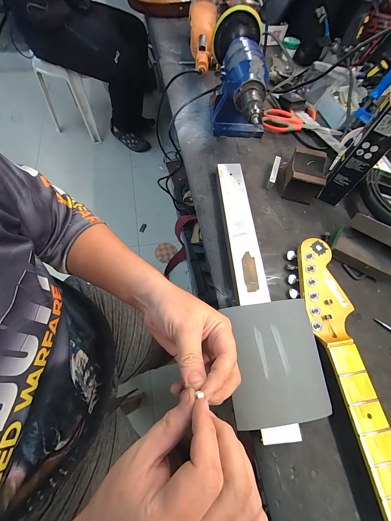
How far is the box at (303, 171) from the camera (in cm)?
46.7
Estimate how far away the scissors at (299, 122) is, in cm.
56.8
